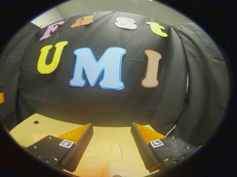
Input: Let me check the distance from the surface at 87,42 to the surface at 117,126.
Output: 77 centimeters.
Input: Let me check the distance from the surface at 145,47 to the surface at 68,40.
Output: 60 centimeters.
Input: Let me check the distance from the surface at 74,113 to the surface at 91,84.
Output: 29 centimeters.
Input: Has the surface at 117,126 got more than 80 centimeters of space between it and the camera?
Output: No.
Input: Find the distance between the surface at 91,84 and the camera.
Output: 47 centimeters.
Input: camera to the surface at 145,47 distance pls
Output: 50 centimeters.
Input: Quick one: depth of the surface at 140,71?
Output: 51 centimeters.
